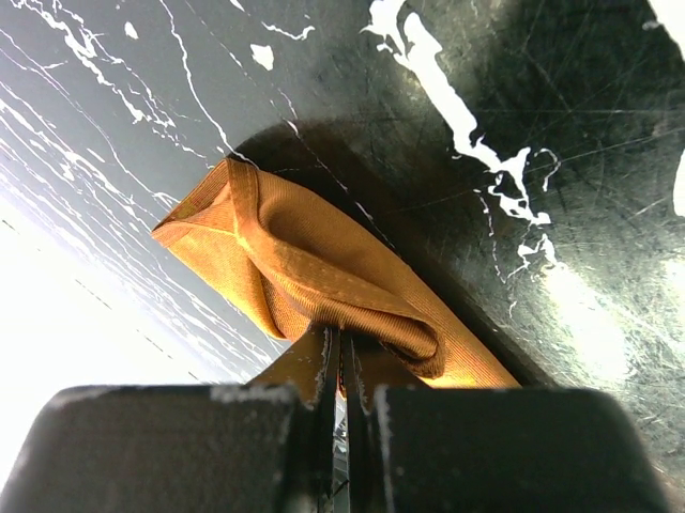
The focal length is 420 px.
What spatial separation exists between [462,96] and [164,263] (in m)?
0.24

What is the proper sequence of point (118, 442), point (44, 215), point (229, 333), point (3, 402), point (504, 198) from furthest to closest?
point (3, 402) → point (44, 215) → point (229, 333) → point (504, 198) → point (118, 442)

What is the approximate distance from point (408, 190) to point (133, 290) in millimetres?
368

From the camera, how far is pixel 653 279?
0.09 m

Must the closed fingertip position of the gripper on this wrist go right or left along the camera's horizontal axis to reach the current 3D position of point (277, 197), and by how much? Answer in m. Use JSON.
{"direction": "left", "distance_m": 0.018}

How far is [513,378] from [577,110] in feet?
0.29

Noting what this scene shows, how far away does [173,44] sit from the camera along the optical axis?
4.39 inches

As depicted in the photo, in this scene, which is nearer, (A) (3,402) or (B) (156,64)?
(B) (156,64)

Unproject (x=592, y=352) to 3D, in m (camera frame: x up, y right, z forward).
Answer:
(-0.024, 0.066, 0.111)

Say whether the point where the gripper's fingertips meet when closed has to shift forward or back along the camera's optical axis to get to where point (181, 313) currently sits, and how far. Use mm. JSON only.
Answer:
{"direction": "forward", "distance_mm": 207}

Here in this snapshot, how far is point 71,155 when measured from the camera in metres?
0.22

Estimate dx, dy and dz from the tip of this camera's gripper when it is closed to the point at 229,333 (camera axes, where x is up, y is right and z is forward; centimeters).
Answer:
(-3.6, -8.6, 16.6)

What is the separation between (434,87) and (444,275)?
5.7 centimetres

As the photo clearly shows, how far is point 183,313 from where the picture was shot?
1.152ft

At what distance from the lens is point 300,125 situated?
0.356 ft

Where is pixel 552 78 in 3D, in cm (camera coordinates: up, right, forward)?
(3.0, 3.4, 6.8)

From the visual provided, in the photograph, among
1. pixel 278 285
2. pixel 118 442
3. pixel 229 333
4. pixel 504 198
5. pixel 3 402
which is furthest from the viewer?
pixel 3 402

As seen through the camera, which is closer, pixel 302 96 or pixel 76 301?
pixel 302 96

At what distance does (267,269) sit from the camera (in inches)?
4.68

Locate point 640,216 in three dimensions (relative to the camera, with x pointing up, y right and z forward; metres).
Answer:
(0.008, 0.054, 0.077)

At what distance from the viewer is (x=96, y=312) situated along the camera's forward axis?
2.041ft

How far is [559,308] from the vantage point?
10.6 centimetres

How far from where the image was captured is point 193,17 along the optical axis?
10.1 centimetres

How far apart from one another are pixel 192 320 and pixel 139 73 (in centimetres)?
25.4

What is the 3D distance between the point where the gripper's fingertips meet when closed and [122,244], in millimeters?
216

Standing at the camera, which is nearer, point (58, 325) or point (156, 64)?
point (156, 64)

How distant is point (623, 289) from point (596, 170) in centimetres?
3.1
